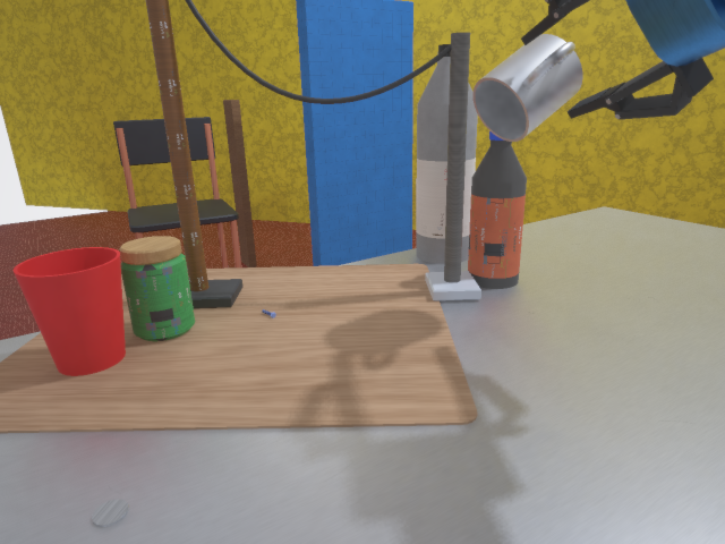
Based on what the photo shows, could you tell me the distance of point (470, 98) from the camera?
0.704m

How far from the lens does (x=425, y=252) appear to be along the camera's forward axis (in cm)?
77.9

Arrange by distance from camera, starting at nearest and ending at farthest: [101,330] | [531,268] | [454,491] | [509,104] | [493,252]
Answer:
[454,491]
[101,330]
[509,104]
[493,252]
[531,268]

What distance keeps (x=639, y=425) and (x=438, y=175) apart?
0.438 metres

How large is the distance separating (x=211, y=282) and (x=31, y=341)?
8.31 inches

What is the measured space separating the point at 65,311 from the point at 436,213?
0.496m

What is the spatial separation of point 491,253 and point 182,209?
0.391 metres

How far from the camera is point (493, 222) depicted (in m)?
0.639

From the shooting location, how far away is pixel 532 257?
0.786 meters

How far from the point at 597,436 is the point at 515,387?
82 mm

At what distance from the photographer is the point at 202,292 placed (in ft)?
2.092

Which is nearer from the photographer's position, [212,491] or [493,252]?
[212,491]

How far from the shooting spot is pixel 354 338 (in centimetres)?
54.0

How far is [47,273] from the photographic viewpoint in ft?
1.634

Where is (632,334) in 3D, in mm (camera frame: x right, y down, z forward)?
(288, 67, 534)

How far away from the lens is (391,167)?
218.1cm

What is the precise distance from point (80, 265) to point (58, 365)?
0.102 m

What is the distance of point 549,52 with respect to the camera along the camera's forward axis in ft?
1.571

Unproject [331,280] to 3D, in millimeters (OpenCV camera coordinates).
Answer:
(-44, 12, 710)

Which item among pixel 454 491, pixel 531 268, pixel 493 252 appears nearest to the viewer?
pixel 454 491

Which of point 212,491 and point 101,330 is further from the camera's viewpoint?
point 101,330

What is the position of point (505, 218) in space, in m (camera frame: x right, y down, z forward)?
(0.182, -0.068, 0.635)
